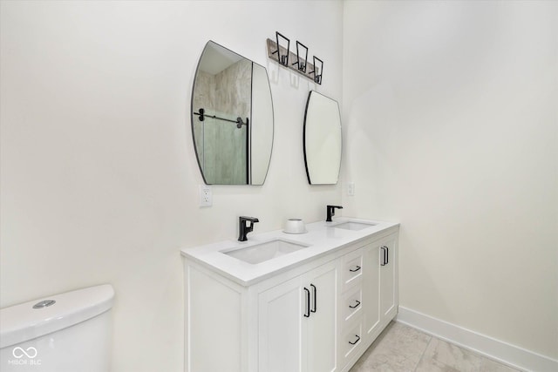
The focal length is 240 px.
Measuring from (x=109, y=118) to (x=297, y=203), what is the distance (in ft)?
4.36

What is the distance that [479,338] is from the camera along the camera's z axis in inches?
67.2

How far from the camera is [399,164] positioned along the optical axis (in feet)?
6.80

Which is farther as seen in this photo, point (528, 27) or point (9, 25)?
point (528, 27)

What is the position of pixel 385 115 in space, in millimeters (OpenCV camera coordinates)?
(941, -622, 2148)

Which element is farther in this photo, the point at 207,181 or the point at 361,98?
the point at 361,98

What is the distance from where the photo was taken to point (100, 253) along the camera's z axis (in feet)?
3.38

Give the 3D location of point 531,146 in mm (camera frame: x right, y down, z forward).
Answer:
(1575, -245, 1521)

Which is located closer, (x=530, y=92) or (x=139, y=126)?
(x=139, y=126)

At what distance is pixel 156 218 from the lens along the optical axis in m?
1.19

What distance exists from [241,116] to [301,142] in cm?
62

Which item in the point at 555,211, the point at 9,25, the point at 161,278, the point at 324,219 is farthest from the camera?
the point at 324,219

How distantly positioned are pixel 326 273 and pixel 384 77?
1820mm

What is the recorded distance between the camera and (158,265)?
3.91ft

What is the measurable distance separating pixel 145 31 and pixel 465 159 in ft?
7.02

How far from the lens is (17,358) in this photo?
0.72m

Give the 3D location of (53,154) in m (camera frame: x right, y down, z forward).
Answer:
(-0.86, -0.12, 0.93)

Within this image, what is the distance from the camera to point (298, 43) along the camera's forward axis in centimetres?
193

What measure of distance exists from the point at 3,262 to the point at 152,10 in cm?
121

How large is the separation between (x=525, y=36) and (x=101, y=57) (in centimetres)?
240

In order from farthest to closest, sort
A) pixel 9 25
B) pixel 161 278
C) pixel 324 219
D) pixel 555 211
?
pixel 324 219, pixel 555 211, pixel 161 278, pixel 9 25

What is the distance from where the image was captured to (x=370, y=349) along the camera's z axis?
1728mm

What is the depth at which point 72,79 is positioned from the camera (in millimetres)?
969
